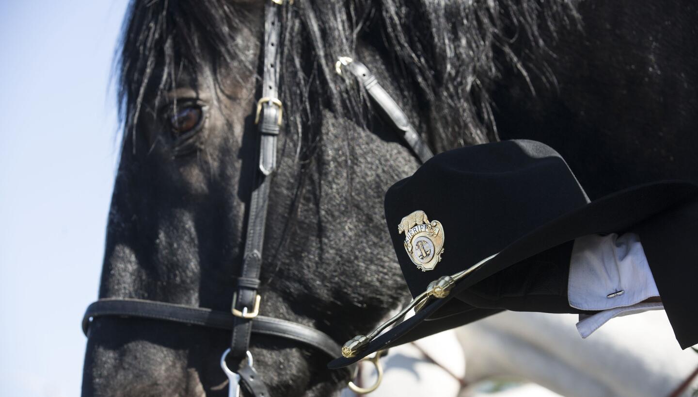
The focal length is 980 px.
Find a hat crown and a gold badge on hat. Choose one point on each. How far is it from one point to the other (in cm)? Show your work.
Hat crown: at (482, 201), depth ≈ 86.2 cm
Gold badge on hat: at (422, 239), depth ≈ 90.4 cm
Gap across the image ≈ 6.1 cm
Depth gap = 90.4 − 86.2 = 4.2 cm
Total distance = √(gap across the image² + depth gap²) = √(6.1² + 4.2²) = 7.4 cm
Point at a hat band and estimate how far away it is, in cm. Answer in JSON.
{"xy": [416, 304], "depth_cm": 88.2}
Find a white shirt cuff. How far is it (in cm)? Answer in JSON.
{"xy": [609, 279], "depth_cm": 82.8}
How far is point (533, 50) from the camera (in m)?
1.16
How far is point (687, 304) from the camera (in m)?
0.77
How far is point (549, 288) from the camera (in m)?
0.86
